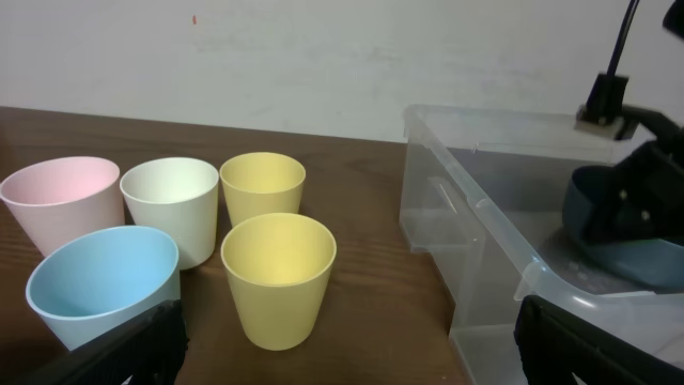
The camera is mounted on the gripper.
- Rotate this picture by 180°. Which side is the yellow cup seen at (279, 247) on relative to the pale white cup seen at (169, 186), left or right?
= left
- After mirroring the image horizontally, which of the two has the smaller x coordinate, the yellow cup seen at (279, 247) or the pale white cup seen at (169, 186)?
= the yellow cup
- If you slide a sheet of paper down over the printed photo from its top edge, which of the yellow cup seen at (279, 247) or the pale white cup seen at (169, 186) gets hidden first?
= the pale white cup
